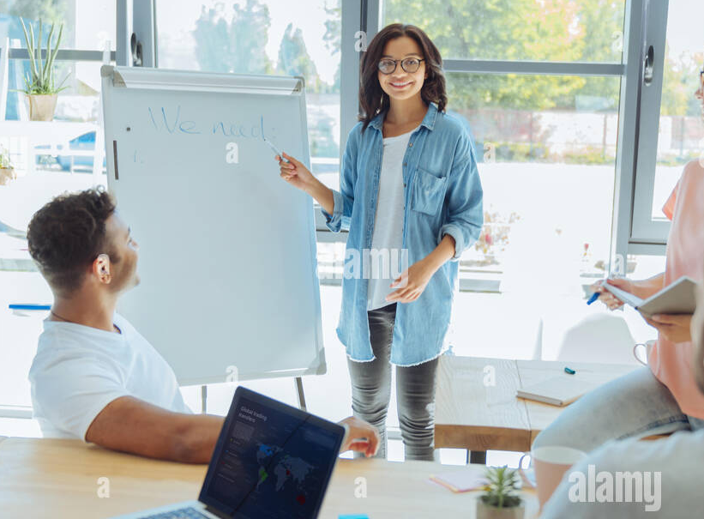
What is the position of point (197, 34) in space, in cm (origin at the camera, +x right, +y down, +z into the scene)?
(-65, -94, 386)

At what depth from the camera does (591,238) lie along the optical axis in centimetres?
385

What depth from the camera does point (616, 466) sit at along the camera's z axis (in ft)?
3.15

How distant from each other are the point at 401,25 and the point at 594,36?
1161mm

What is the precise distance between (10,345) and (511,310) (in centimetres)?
224

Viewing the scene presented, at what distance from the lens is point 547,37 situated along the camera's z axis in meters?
3.74

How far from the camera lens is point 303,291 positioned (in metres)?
3.10

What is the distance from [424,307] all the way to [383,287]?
0.15m

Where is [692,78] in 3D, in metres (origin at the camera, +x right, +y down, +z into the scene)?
(1.36, -0.72, 3.63)

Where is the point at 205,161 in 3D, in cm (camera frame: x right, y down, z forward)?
(-48, -32, 300)

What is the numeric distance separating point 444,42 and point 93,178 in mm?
1629

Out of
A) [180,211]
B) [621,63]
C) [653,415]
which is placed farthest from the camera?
[621,63]

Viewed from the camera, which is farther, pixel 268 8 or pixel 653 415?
pixel 268 8

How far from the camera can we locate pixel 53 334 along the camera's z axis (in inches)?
72.2

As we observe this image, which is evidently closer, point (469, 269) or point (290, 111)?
point (290, 111)

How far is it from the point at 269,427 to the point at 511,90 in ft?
8.83

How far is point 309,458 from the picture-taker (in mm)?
1352

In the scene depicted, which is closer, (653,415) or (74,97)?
(653,415)

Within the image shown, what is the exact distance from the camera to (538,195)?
3856 mm

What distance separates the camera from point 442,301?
296 centimetres

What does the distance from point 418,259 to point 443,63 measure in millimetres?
1173

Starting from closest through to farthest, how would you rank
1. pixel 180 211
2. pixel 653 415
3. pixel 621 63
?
pixel 653 415 → pixel 180 211 → pixel 621 63

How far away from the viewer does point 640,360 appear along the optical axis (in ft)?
10.5
